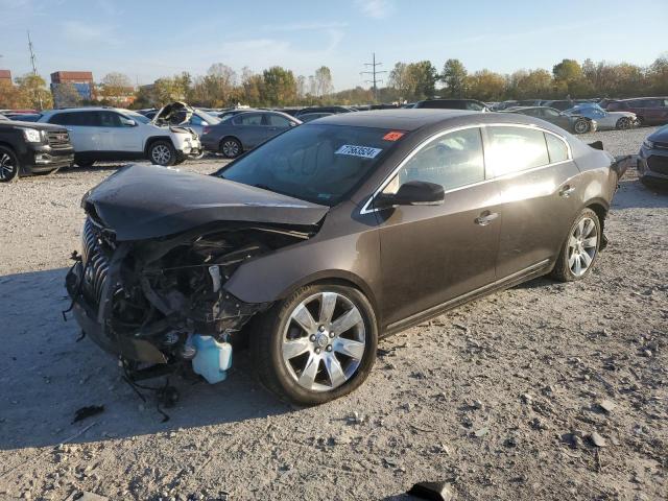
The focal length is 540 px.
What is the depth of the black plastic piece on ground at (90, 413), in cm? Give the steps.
Edge pixels: (72, 419), (104, 406)
Real size ≈ 19.5 cm
Apparent size = √((104 − 72)² + (419 − 406)²) = 35 px
Depth = focal length × real size ÷ apparent size = 540 × 19.5 ÷ 35 = 300.9 cm
